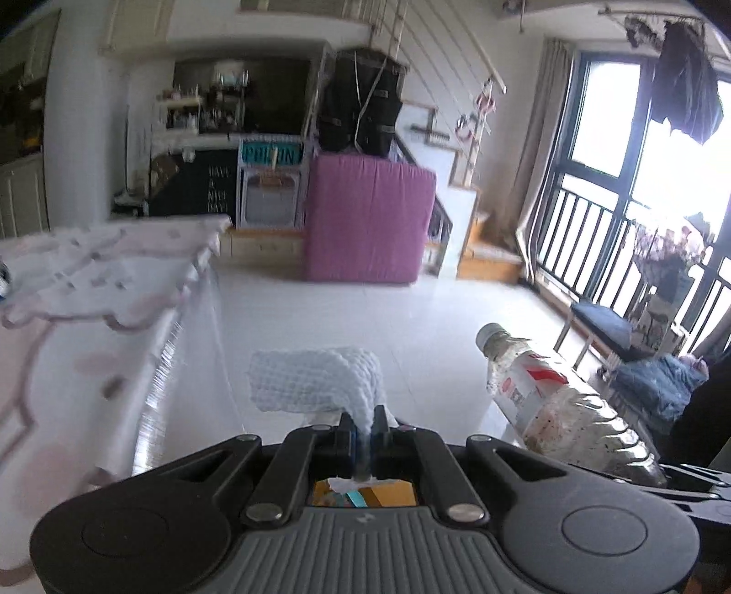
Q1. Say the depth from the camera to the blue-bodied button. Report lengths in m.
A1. no blue-bodied button visible

